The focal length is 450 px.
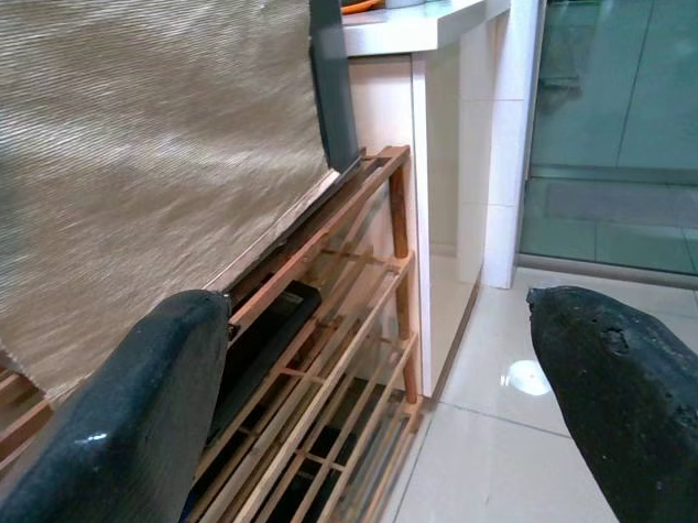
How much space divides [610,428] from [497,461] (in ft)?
2.945

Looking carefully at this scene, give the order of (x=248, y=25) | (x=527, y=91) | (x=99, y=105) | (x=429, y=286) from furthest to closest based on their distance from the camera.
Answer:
(x=527, y=91)
(x=429, y=286)
(x=248, y=25)
(x=99, y=105)

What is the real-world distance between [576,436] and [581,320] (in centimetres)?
2.3

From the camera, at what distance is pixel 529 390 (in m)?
0.958

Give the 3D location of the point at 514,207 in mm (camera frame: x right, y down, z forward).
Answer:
(396, -129, 1063)

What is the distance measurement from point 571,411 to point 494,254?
110.8cm

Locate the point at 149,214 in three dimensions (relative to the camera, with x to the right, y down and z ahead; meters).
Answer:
(-0.122, -0.029, 0.272)

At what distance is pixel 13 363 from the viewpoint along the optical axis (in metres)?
0.232

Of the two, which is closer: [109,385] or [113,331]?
[109,385]

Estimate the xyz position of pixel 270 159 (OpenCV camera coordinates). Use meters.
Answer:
(-0.065, -0.084, 0.367)

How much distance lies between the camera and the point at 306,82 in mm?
403

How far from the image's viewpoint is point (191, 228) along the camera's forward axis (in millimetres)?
302

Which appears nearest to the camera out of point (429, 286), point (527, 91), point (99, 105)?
point (99, 105)

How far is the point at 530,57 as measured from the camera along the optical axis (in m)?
0.914

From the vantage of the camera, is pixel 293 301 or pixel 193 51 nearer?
pixel 193 51

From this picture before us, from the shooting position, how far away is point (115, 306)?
0.859 ft

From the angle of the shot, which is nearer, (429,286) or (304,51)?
(304,51)

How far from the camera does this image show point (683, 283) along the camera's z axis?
1.115m

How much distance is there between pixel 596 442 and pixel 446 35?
1.896 ft

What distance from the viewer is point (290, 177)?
1.299 ft

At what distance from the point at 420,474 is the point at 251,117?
765 millimetres

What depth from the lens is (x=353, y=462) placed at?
0.624 metres

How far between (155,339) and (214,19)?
0.938ft
